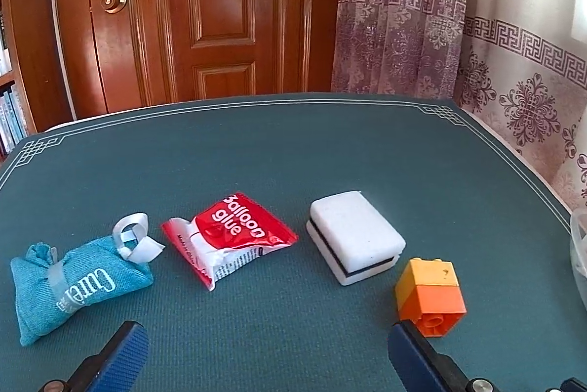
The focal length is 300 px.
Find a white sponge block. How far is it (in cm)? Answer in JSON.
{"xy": [359, 243], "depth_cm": 18.5}
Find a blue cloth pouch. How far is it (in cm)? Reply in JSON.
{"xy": [104, 268], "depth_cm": 15.3}
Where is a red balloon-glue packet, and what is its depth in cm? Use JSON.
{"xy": [233, 233], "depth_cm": 19.5}
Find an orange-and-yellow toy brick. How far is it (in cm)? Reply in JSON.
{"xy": [430, 302], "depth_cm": 15.2}
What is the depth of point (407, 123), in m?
0.378
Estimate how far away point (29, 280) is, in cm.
14.3
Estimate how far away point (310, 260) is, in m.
0.212
